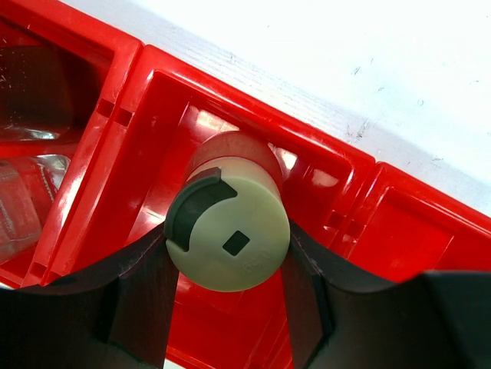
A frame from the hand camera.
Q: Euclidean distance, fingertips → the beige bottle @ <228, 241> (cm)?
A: 4.2
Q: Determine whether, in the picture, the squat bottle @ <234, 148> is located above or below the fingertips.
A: above
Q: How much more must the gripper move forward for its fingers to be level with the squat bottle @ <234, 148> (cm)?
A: 2.0
